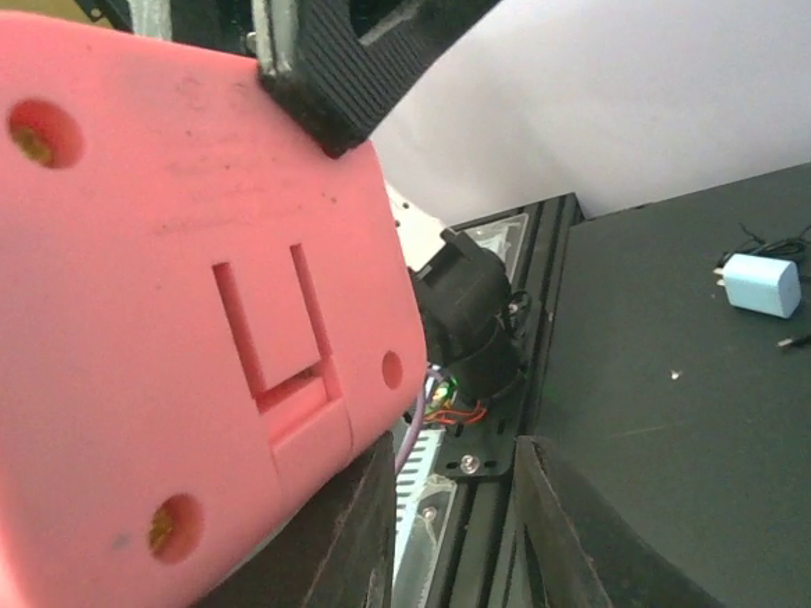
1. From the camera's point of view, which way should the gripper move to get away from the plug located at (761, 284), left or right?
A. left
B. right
A
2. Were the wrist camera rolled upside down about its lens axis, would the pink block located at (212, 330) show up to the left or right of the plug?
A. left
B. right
B
